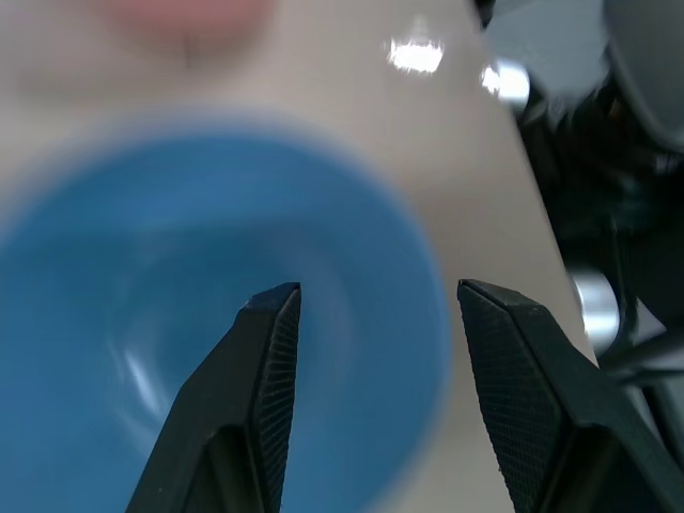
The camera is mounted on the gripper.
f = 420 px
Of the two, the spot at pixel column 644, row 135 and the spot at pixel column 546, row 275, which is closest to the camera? spot at pixel column 546, row 275
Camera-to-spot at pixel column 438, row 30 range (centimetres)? 28.1
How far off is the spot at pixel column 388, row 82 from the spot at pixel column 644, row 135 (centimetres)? 22.5
